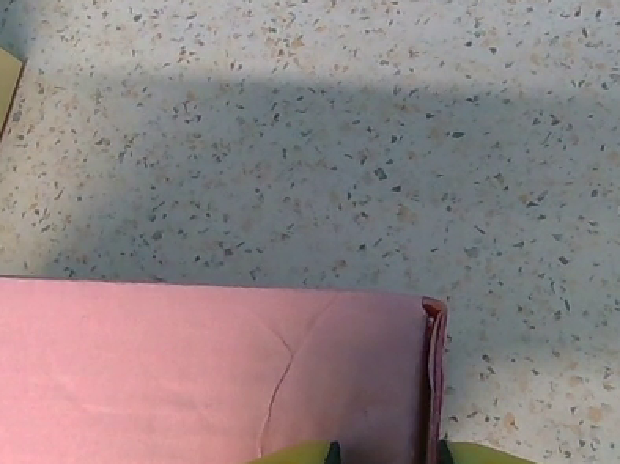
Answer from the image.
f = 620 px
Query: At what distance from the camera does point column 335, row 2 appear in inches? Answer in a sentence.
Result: The distance from the camera to point column 335, row 2 is 8.8 in.
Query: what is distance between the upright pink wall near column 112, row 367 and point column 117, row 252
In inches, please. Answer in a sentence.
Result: The distance of the upright pink wall near column 112, row 367 from point column 117, row 252 is about 5.2 in.
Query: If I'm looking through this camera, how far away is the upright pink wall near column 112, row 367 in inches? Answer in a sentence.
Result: Relative to the camera, the upright pink wall near column 112, row 367 sits at a depth of 4.2 in.
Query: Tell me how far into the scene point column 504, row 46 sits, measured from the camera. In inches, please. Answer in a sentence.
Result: The camera is separated from point column 504, row 46 by 7.8 in.
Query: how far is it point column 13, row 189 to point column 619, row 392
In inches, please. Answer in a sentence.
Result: The estimated distance from point column 619, row 392 to point column 13, row 189 is 9.0 in.
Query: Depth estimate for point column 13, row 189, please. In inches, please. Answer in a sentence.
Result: The camera sees point column 13, row 189 at a depth of 10.0 in.
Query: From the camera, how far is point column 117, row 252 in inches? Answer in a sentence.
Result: Point column 117, row 252 is at a depth of 9.1 in.
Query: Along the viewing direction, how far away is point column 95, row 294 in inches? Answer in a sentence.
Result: As far as I can tell, point column 95, row 294 is 4.3 in from the camera.
